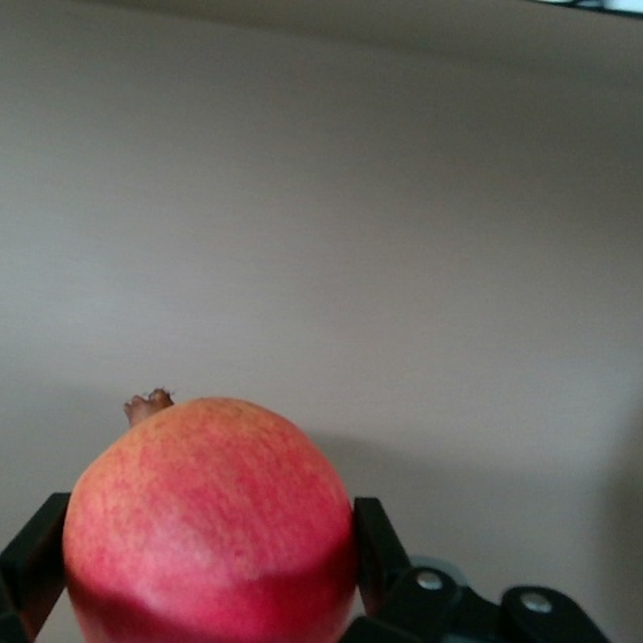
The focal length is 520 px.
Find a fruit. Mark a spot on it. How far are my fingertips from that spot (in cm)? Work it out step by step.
Where the fingertips would meet: at (219, 512), depth ≈ 16.4 cm
Fruit: at (206, 529), depth ≈ 11.3 cm
Ahead = object depth − fingertip depth = 11.3 − 16.4 = -5.1 cm
Right of the fingertips ≈ 0.1 cm
Down from the fingertips ≈ -1.5 cm
Straight-line distance = √(ahead² + right² + down²) = √((-5.1)² + 0.1² + (-1.5)²) = 5.3 cm
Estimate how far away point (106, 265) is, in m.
0.266
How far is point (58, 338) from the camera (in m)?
0.262
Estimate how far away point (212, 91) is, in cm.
27.3
